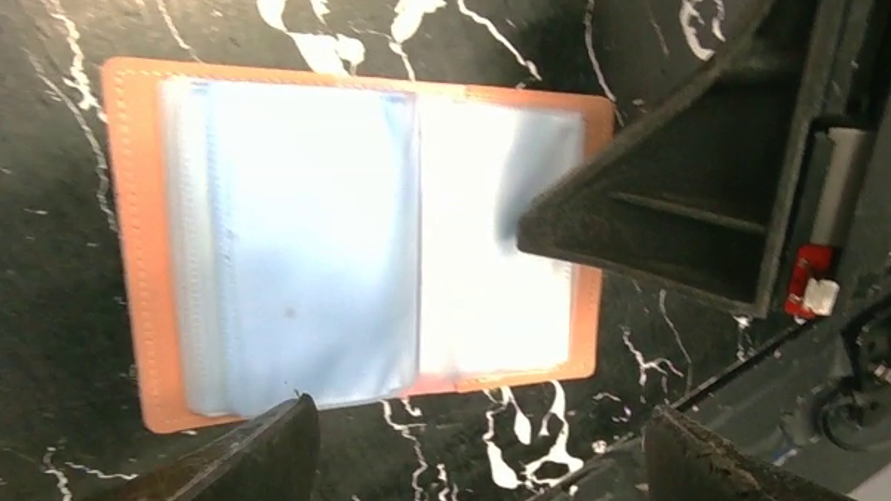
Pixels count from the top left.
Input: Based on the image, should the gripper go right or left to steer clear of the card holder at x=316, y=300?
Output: right
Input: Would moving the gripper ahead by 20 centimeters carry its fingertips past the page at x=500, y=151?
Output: Yes.
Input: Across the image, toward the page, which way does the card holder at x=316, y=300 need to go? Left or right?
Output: right
